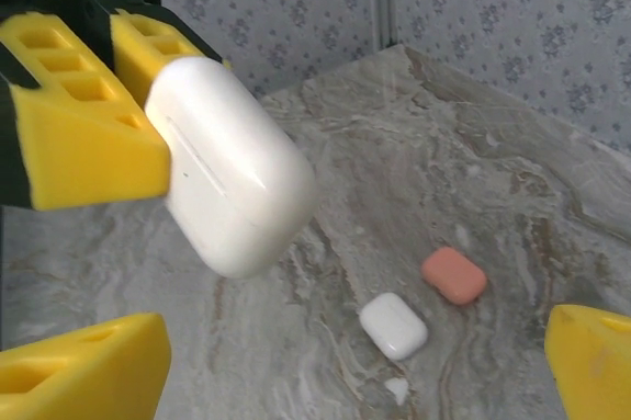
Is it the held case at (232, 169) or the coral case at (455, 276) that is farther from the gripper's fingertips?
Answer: coral case
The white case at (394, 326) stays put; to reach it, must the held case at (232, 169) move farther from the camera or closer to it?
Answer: farther
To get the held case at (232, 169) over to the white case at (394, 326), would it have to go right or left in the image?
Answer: right
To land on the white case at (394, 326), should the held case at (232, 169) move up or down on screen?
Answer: down
